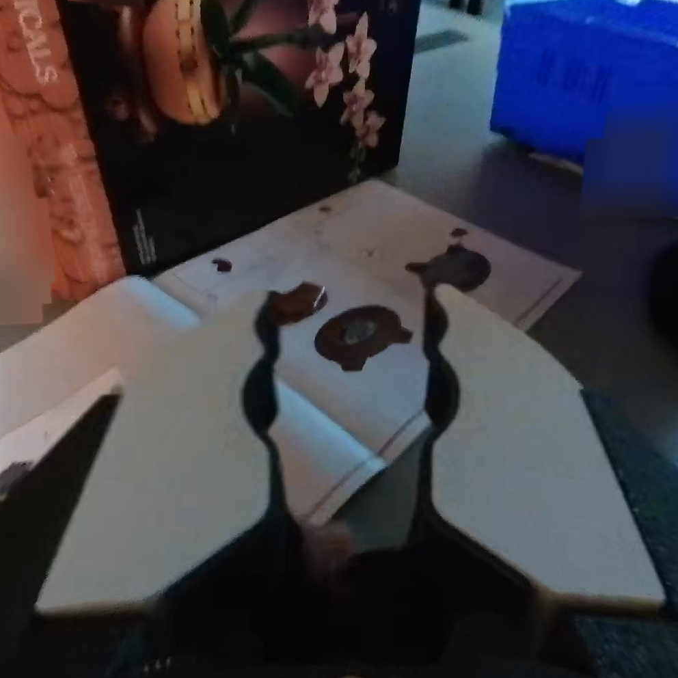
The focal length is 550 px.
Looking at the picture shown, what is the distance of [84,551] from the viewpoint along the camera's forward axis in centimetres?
7.0

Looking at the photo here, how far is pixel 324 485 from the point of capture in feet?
0.748

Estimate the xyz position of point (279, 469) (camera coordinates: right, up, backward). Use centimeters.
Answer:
(-0.9, -1.9, -8.0)

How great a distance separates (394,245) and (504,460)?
0.961 ft

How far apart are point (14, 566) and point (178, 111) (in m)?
0.257

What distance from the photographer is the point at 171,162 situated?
0.956 feet

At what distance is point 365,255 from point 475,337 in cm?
25.0

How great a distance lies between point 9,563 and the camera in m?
0.069

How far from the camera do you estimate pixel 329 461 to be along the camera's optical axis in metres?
0.236

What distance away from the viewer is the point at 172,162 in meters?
0.292

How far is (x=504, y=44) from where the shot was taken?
43.6cm

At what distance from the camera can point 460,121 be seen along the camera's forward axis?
1.702 feet

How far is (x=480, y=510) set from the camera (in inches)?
2.86

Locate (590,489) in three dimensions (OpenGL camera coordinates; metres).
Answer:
(0.035, -0.020, -0.075)

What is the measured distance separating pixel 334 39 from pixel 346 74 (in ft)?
0.082

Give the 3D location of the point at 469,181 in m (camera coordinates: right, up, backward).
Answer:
(0.104, 0.126, -0.433)
